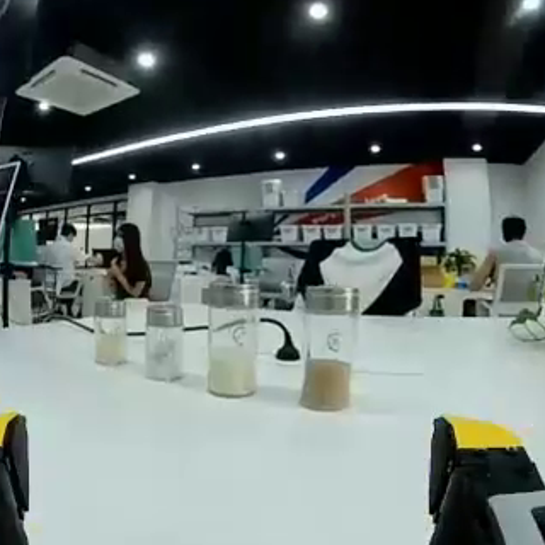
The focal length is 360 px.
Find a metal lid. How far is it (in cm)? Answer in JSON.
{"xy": [322, 298], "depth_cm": 32.8}
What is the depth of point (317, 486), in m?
0.193
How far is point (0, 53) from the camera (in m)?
0.575
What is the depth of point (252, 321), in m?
0.372
